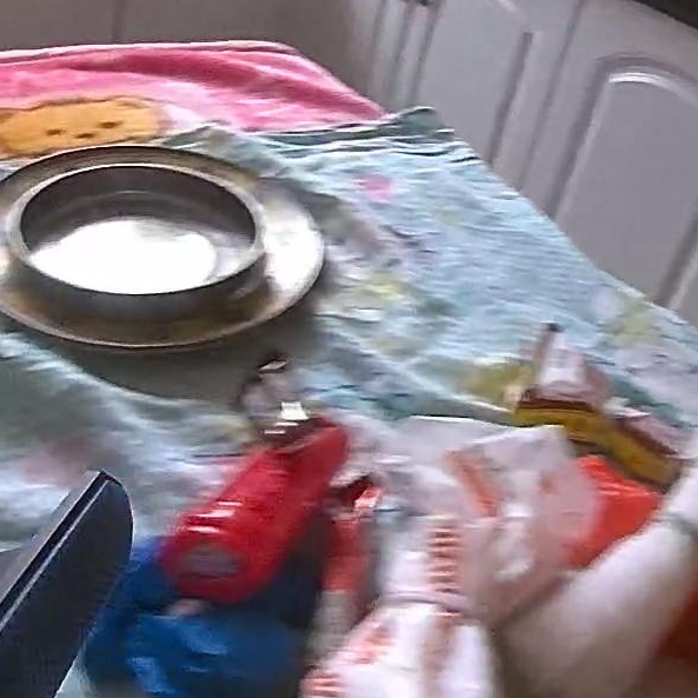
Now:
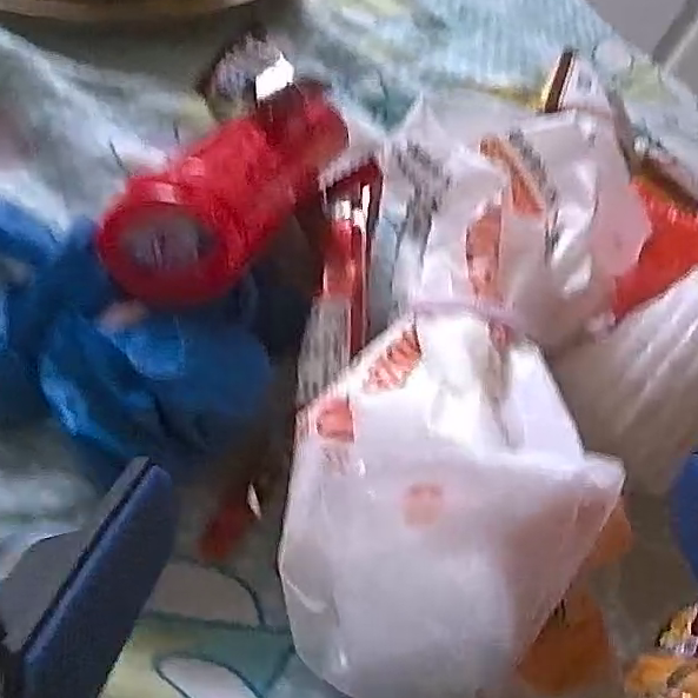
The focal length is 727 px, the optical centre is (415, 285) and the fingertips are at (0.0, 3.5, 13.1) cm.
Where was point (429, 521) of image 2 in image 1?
out of view
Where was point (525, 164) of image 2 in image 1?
[483, 471]
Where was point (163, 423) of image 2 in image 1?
[214, 685]
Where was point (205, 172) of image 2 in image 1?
[235, 506]
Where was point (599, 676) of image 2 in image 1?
out of view
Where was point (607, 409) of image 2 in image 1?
[549, 658]
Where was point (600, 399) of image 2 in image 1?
[543, 651]
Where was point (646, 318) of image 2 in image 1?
[582, 584]
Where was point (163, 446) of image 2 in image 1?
out of view
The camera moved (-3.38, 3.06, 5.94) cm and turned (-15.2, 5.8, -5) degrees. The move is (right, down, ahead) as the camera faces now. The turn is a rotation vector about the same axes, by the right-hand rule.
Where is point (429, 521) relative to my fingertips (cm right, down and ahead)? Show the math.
In image 1: out of view, so can't triangulate
Estimated depth ≈ 10.2 cm
Right of the camera ≈ 0.2 cm
Down from the camera ≈ 3.5 cm
Offset = (right, down, depth) − fingertips = (0.2, 3.5, 10.2) − (0.0, 3.5, 13.1) = (0.2, 0.0, -2.9) cm
Would closing now pinch that exact spot? maybe
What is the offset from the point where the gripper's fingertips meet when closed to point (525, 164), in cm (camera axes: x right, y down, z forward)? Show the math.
In image 1: (483, 471)
Lens distortion: small
With the camera's turn undone = (483, 471) rotated by (15.2, -5.8, 5) degrees = (400, 276)
Disparity in x = 400 − 525 = -125 px
Pixels from centre = 400 − 415 = -15 px
Depth = (focal length × move right − pixels from centre × move ahead) / disparity = (727 × (-3.38) − (-15) × 5.94) / (-125) = (-2457.26 − (-89.1)) / (-125) = -2368.16 / (-125) = 18.9 cm
Right of the camera = (x − centre x) × depth / focal length = (525 − 415) × 18.9 / 727 = 2.9 cm
Down from the camera = (y − centre y) × depth / focal length = (164 − 285) × 18.9 / 727 = -3.1 cm
Offset = (right, down, depth) − fingertips = (2.9, -3.1, 18.9) − (0.0, 3.5, 13.1) = (2.9, -6.6, 5.8) cm
Would closing now pinch that exact spot? no
